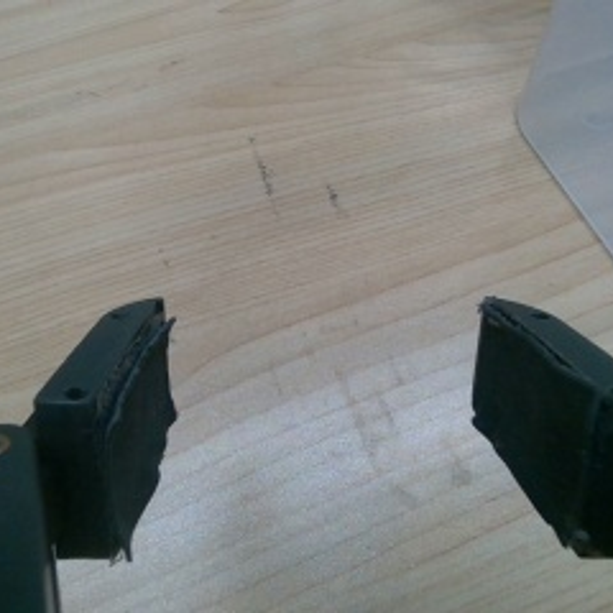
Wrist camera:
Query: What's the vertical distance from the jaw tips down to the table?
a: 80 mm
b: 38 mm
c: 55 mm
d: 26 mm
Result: c
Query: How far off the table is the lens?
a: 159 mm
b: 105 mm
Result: a
